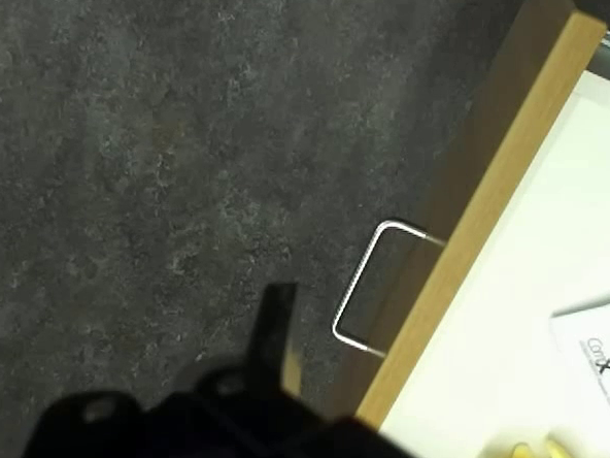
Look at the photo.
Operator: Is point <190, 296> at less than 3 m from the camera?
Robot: Yes.
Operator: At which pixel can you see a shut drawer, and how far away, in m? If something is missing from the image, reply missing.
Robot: missing
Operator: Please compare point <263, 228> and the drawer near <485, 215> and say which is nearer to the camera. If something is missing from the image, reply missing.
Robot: drawer near <485, 215>
